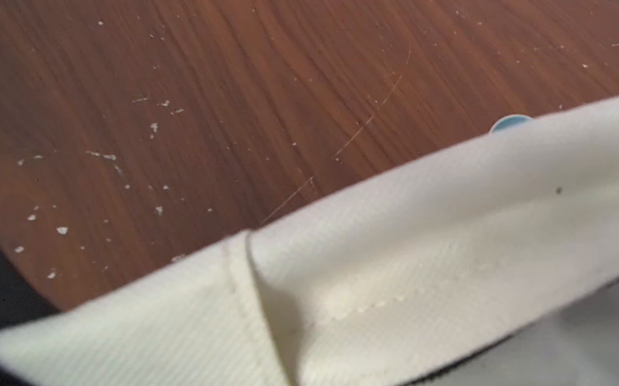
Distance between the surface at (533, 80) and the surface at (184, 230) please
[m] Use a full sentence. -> In the real scene, the surface at (533, 80) and the surface at (184, 230) are separated by 0.281 meters, point to point.
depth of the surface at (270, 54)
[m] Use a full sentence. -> The range from the camera to the surface at (270, 54) is 0.384 meters.
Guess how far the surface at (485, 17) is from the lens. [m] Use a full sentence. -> The z-distance from the camera to the surface at (485, 17) is 0.399 meters.
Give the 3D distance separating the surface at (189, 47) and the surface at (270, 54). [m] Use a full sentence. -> The estimated distance from the surface at (270, 54) to the surface at (189, 47) is 0.062 meters.
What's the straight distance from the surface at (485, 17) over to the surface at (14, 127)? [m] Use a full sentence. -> The direct distance between the surface at (485, 17) and the surface at (14, 127) works out to 0.362 meters.
